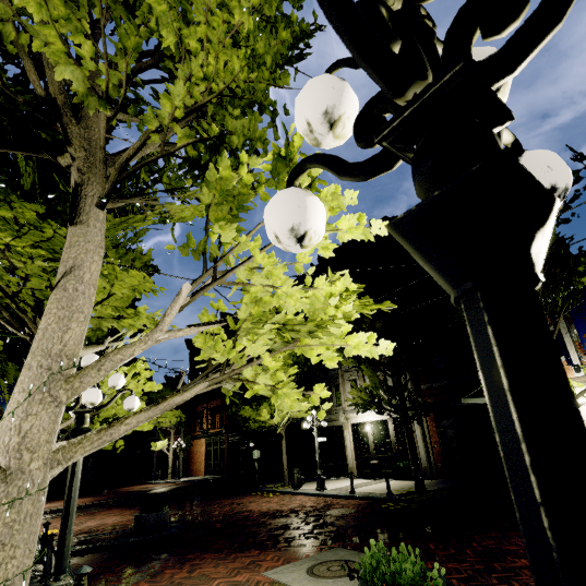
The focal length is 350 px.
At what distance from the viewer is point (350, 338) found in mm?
2726

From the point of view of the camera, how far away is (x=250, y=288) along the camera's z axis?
8.31 ft

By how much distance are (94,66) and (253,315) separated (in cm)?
209

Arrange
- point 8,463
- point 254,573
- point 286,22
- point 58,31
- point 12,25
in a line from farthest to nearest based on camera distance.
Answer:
point 254,573 > point 286,22 > point 12,25 > point 58,31 > point 8,463

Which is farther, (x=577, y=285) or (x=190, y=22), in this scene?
(x=577, y=285)

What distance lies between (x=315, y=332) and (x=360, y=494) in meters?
13.9

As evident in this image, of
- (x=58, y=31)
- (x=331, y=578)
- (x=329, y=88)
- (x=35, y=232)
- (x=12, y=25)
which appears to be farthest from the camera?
(x=331, y=578)

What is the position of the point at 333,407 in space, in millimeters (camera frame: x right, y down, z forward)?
(2681, 7528, 22574)

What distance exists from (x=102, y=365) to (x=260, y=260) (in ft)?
4.11

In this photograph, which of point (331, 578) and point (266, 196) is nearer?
point (266, 196)

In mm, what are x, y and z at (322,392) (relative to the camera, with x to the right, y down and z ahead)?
(242, 804, 2789)

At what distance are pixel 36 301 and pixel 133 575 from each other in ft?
25.0

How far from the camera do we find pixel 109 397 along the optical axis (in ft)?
24.2

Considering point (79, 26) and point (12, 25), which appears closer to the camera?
point (79, 26)

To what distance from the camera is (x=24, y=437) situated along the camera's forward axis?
2.12m

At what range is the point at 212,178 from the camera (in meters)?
2.27

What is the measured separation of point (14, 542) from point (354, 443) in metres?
20.4

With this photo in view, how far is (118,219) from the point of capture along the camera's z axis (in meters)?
4.17

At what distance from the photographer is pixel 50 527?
48.2ft

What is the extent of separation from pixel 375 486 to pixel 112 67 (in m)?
17.6

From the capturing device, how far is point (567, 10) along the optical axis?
69cm

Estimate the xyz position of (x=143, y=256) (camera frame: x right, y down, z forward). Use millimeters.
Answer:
(-3695, -882, 8892)

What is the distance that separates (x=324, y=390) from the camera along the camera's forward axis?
9.14 feet
